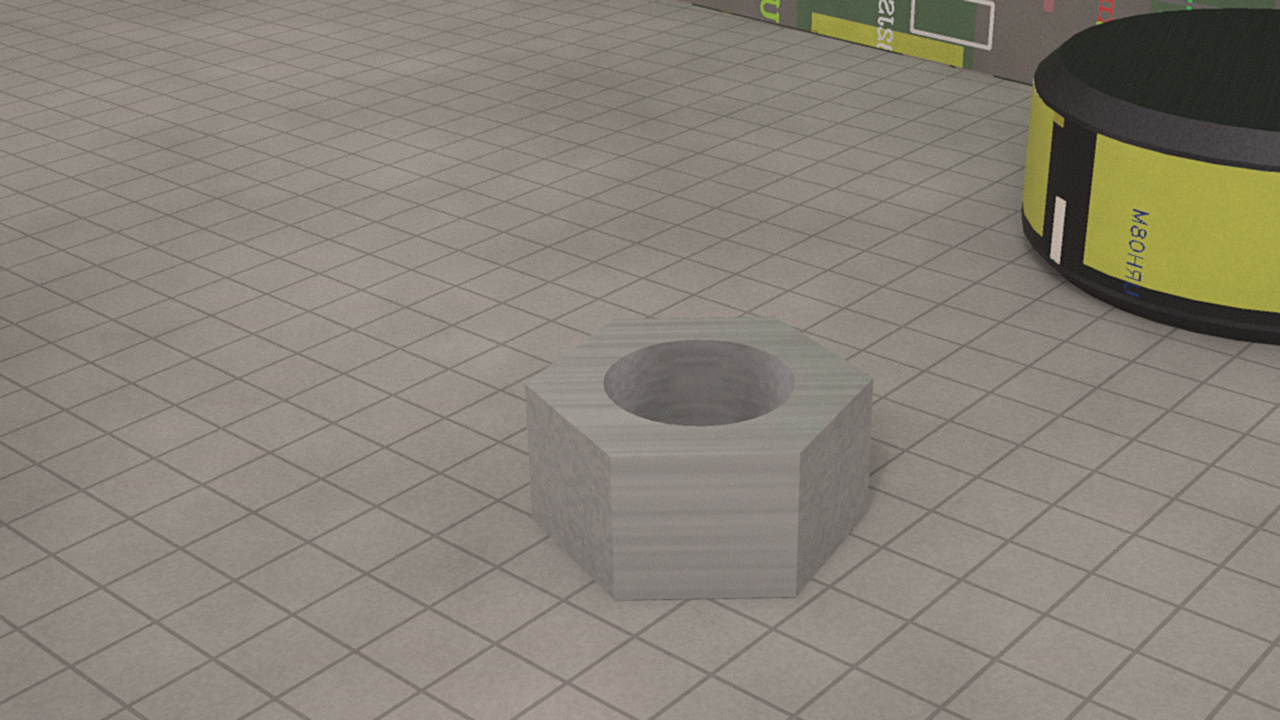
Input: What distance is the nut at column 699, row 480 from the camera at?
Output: 0.20 meters
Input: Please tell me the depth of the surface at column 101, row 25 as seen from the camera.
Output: 0.46 meters
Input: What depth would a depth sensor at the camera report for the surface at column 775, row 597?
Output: 0.20 meters
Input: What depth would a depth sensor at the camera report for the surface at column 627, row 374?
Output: 0.22 meters
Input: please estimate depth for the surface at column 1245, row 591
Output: 0.20 meters
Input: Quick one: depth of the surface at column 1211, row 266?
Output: 0.26 meters
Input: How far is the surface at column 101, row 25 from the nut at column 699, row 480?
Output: 0.32 meters
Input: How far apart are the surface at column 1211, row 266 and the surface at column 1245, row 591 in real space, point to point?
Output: 0.07 meters
